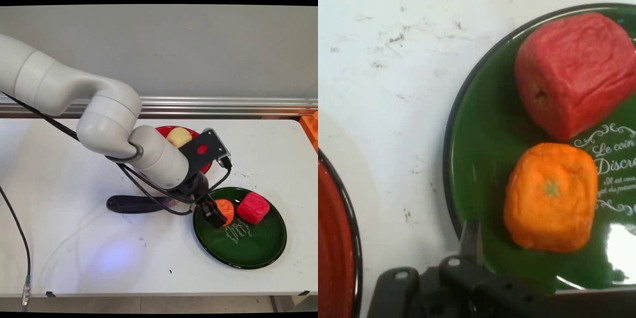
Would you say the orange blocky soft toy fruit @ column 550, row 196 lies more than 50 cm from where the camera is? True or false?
False
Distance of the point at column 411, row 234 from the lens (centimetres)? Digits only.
26.3
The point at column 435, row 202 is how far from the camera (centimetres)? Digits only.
26.9
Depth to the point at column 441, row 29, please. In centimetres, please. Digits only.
31.6
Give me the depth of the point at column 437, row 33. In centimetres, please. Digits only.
31.5
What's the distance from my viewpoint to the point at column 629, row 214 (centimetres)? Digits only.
25.8
